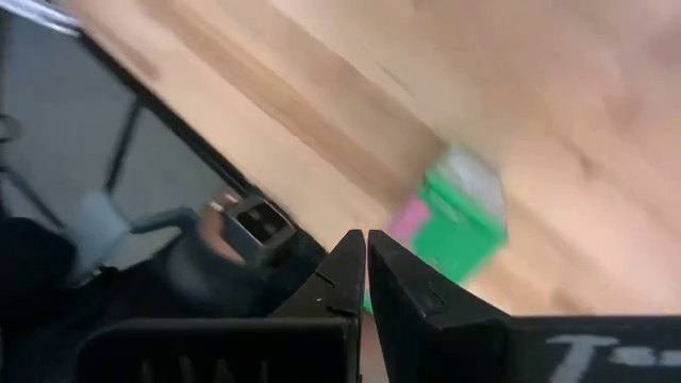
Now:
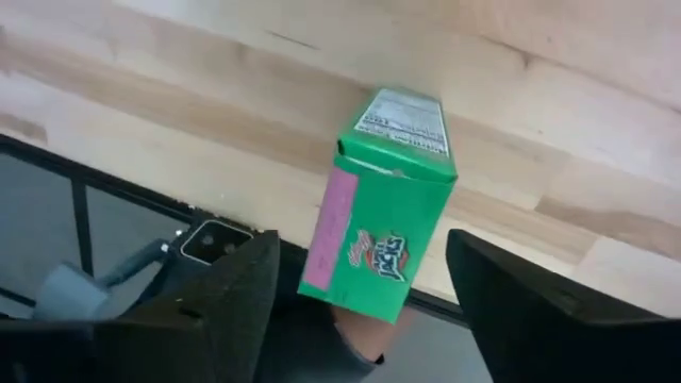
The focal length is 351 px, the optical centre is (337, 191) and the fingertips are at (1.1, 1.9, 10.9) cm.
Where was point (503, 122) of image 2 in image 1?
[556, 219]
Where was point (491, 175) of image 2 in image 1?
[526, 258]
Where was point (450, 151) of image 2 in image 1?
[506, 225]
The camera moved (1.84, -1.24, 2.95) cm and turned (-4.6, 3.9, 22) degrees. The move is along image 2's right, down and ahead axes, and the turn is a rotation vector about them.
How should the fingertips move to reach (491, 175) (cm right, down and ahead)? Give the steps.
Match in image 1: (526, 258)
Lens distortion: small
Without the rotation = (526, 258) rotated by (4.6, -3.9, -22) degrees = (502, 160)
Parallax in y = 160 - 175 = -15 px
Pixels from centre = 160 - 191 = -31 px
Depth = (focal length · move down - pixels from centre · move ahead) / parallax = (351 · (-1.24) - (-31) · 2.95) / (-15) = (-435.24 - (-91.45)) / (-15) = -343.79 / (-15) = 22.9 cm
Right of the camera = (x - centre x) · depth / focal length = (491 - 337) · 22.9 / 351 = 10.0 cm
Down from the camera = (y - centre y) · depth / focal length = (175 - 191) · 22.9 / 351 = -1.0 cm
From the fingertips = (right, down, depth) - fingertips = (10.0, -1.0, 22.9) - (1.1, 1.9, 10.9) = (8.9, -2.9, 12.0) cm
Would closing now pinch that exact spot? no
